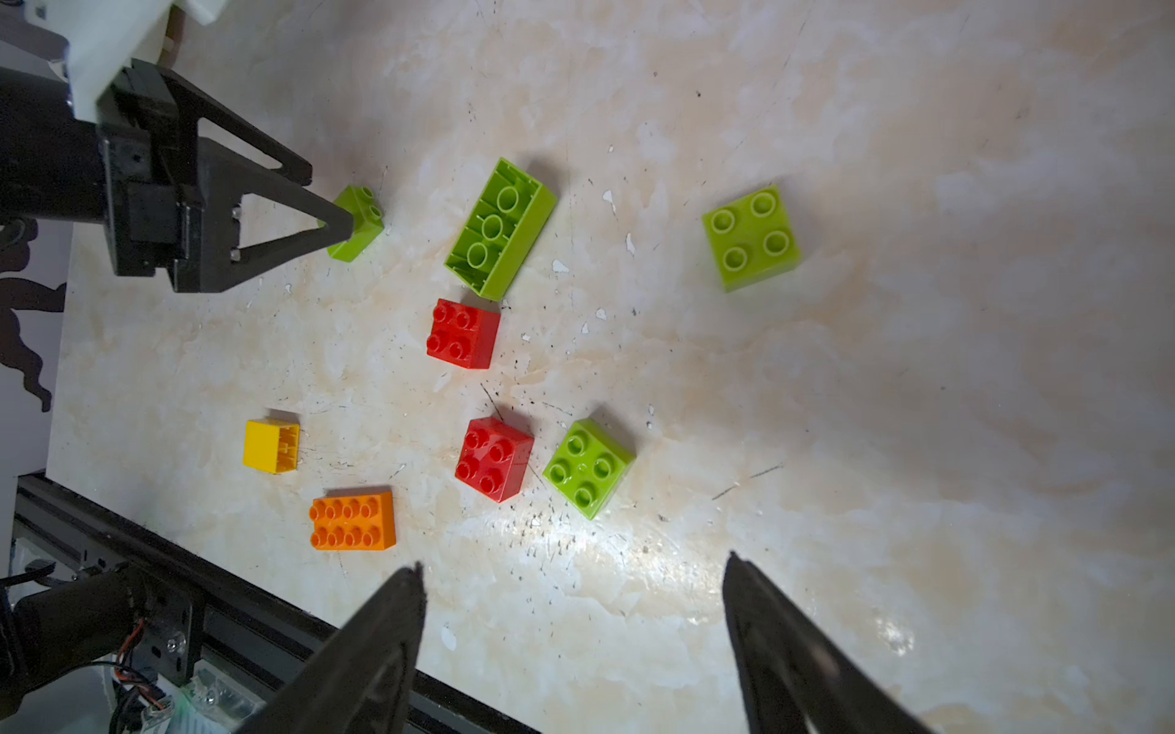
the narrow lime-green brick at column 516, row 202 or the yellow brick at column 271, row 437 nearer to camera The narrow lime-green brick.
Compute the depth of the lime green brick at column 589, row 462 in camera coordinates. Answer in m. About 0.196 meters.
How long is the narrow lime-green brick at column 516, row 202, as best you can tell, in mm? About 65 millimeters.
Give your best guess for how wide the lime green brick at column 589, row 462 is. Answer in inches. About 1.3 inches.
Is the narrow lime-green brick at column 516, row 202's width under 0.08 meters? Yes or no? Yes.
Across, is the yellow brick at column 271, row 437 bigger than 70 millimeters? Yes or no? No.
